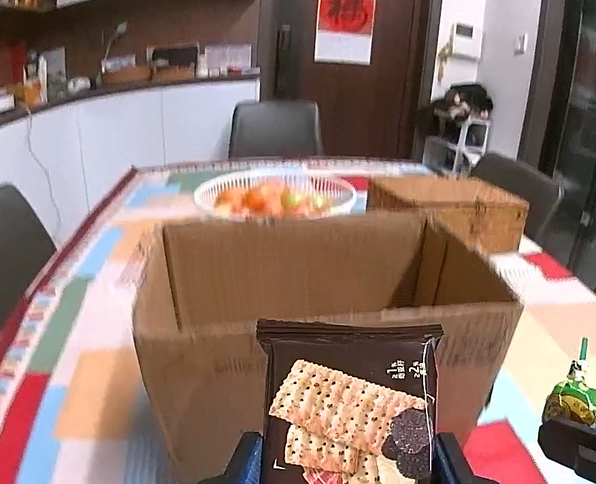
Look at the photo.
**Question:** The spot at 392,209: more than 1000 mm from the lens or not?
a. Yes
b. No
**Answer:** b.

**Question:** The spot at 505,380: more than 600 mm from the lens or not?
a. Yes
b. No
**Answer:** b.

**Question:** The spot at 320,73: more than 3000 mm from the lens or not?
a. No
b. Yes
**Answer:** a.

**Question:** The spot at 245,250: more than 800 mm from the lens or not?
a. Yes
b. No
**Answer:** b.

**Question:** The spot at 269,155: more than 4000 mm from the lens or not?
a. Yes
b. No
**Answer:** b.

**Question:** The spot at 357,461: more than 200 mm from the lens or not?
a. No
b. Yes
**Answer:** a.

